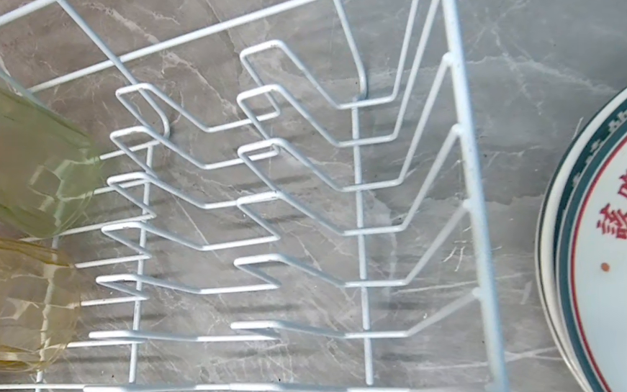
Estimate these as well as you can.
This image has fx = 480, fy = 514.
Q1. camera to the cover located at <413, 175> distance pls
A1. I don't see any cover in this image.

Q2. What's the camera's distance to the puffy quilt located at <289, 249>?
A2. I can't see the puffy quilt here.

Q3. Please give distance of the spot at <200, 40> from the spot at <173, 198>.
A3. 0.120 m.

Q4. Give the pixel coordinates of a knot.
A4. I can't spot any knot.

